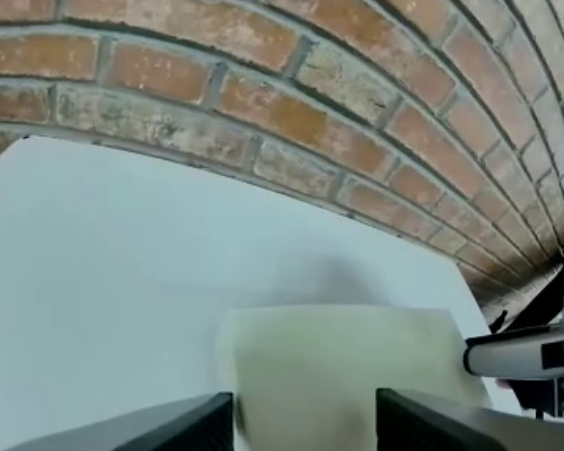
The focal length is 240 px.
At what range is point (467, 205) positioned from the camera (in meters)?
0.371

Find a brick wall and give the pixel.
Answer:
(277, 24)

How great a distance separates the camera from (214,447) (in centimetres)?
5.6

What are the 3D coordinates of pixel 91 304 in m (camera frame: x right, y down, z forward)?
(-0.145, 0.051, 0.149)

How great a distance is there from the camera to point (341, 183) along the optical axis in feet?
1.094

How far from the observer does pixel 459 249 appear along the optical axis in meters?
0.458

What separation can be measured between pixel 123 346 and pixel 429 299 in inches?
16.26

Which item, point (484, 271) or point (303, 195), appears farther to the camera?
point (484, 271)

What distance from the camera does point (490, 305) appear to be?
746 millimetres

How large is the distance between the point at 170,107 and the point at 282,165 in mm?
146

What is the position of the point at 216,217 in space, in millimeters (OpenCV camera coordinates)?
(-71, -10, 260)

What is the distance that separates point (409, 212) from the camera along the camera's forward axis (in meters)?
0.377

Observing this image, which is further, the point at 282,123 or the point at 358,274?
the point at 358,274

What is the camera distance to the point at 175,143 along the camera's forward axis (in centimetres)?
27.6

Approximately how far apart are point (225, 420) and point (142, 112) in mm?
296

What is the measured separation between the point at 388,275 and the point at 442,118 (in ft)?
0.759

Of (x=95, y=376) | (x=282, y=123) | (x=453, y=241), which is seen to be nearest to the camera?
(x=95, y=376)

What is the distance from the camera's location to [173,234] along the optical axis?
22.2cm
